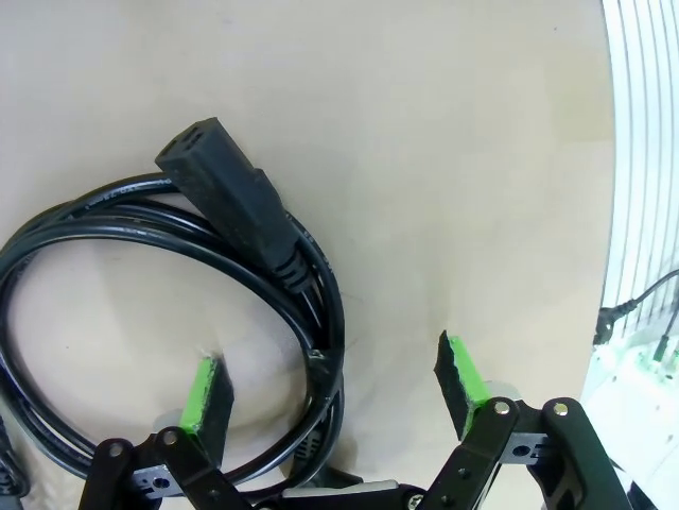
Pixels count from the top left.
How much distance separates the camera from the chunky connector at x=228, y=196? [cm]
Approx. 9.4 cm.

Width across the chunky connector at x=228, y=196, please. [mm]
Approx. 20 mm.

